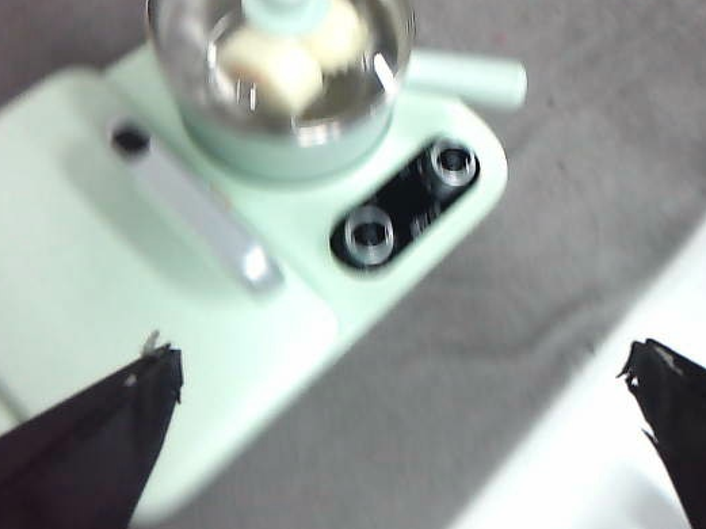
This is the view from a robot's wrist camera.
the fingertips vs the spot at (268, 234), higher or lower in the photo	lower
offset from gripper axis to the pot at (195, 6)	134 millimeters to the left / 57 millimeters up
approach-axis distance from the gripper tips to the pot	301 millimeters
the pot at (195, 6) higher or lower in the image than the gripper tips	higher
